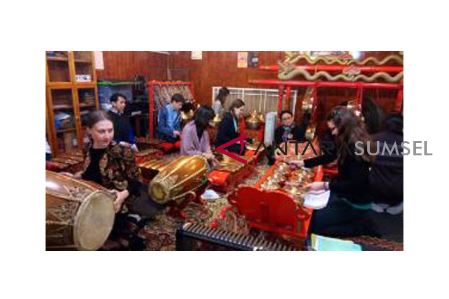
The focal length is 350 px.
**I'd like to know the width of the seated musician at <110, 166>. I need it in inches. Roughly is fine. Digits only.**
16

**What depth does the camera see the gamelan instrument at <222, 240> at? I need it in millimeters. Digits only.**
2175

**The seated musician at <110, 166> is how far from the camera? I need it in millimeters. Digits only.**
2348

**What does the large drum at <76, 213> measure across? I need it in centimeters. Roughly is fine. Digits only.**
44

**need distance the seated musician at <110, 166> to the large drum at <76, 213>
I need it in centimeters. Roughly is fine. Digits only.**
46

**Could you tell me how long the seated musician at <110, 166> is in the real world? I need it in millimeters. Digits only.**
917

